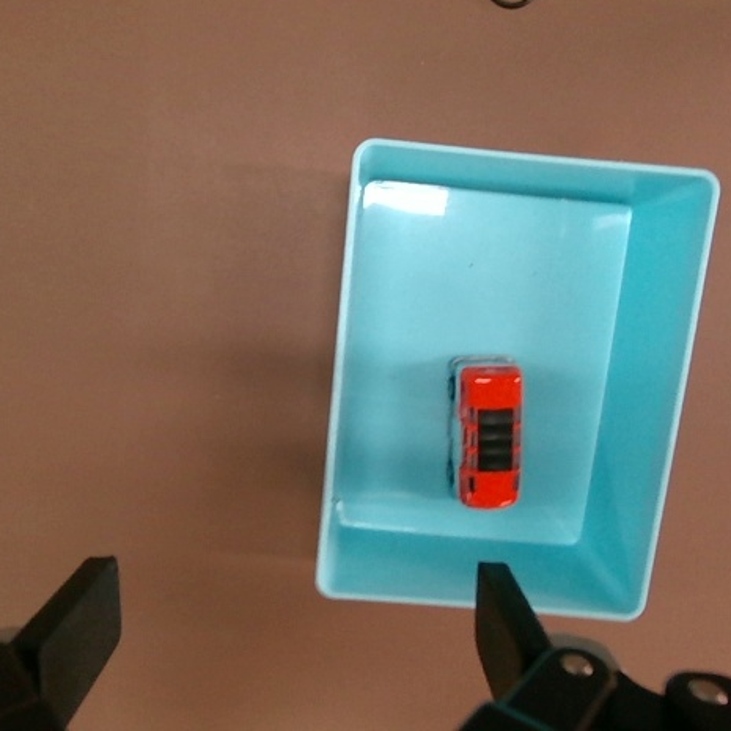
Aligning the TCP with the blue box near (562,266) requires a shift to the right.
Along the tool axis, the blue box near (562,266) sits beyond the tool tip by 0.347 metres.
